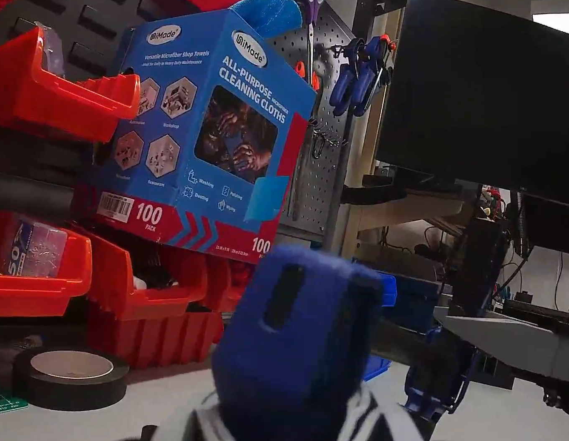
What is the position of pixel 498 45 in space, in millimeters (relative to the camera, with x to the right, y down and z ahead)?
(425, -354, 783)

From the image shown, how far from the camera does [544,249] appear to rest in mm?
2171

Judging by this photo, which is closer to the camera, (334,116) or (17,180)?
(17,180)

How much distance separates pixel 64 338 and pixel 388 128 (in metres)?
0.664

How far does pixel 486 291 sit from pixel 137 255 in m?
0.352

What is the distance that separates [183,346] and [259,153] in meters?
0.260

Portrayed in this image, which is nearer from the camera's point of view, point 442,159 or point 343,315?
point 343,315

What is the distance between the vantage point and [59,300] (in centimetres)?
32.9

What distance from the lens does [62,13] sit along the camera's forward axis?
0.464 m

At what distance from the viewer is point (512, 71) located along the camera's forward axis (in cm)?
78.1

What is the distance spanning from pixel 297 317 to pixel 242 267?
0.426 m

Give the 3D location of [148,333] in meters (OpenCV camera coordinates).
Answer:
(-0.160, 0.132, 0.462)

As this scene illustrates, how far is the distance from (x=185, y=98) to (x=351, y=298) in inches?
14.23

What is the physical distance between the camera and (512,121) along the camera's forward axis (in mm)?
779

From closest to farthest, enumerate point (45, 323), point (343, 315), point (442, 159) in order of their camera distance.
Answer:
1. point (343, 315)
2. point (45, 323)
3. point (442, 159)

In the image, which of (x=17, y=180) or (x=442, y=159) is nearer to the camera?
(x=17, y=180)

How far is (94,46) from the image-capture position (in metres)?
0.503

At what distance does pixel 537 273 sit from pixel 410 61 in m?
1.919

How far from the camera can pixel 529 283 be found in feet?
7.172

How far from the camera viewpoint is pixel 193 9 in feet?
2.017

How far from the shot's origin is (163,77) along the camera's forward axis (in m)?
0.420

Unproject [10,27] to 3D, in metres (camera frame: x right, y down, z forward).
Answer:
(-0.302, -0.218, 0.417)

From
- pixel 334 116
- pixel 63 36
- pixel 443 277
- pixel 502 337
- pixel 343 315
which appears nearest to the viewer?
pixel 343 315
